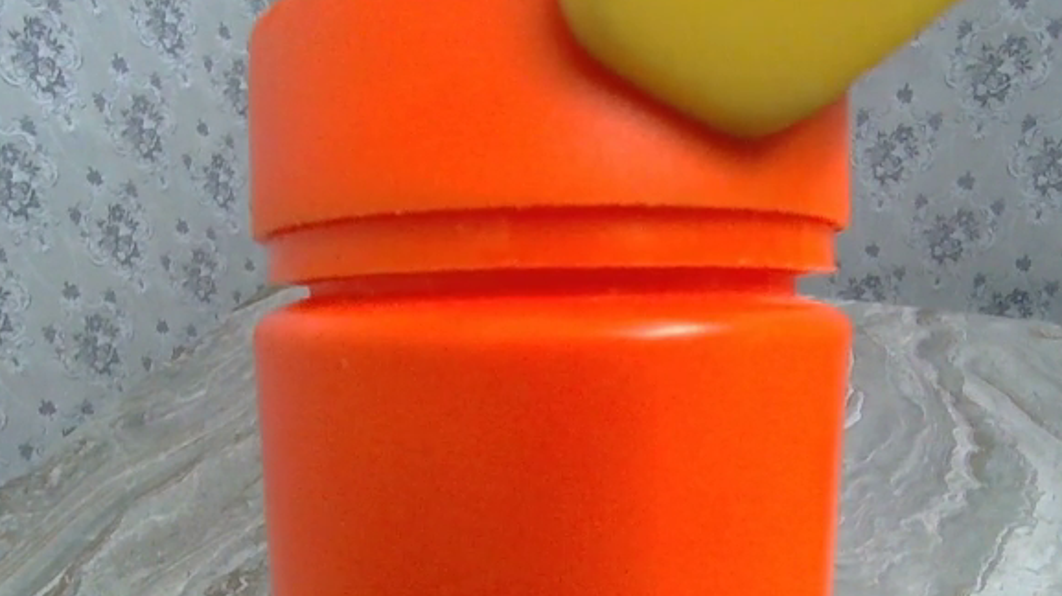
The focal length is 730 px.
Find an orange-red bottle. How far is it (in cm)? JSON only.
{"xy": [547, 510], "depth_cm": 4.4}
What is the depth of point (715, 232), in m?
0.045
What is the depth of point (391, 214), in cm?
4.3
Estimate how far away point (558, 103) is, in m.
0.041
